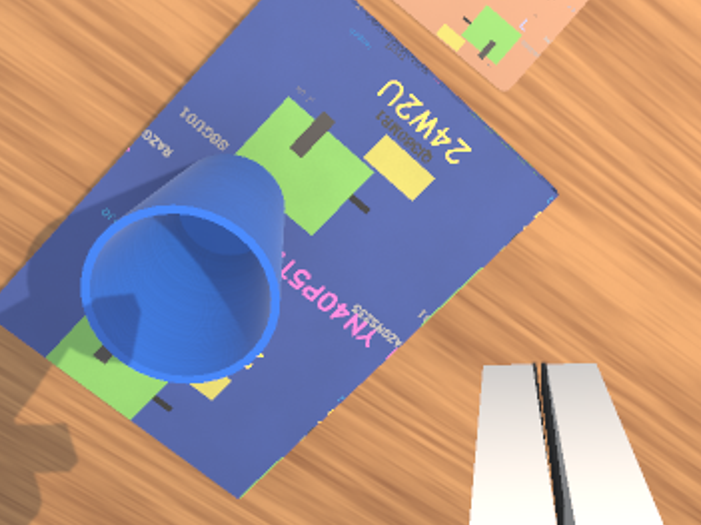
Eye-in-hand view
Input: Measure how far the book at (x=354, y=222) and the point at (x=472, y=360) are from each other. Reply in plain English.
Output: Around 8.8cm.
Input: More than 21cm between the camera and the book at (x=354, y=222)?
Output: Yep
Input: I want to know how far the cup at (x=190, y=274) is from the point at (x=250, y=506). Reply in plain English.
Output: Around 14.2cm.
Input: Tell me the distance from the viewpoint to the cup at (x=190, y=274). Reply in plain English.
Output: I'd say 41.1cm.
Input: At what distance from the camera does the point at (x=140, y=376) appear? Reply in plain English.
Output: 46.1cm from the camera.
Input: Quick one: depth of the point at (x=408, y=166)? Reply in plain English.
Output: Roughly 41.3cm.
Input: What's the straight distance from the point at (x=194, y=460) over to the point at (x=140, y=376)? Reply in plain English.
Output: Around 4.8cm.
Input: How far is the point at (x=408, y=166) to the point at (x=420, y=216)? Reply in plain English.
Output: My estimate is 2.3cm.
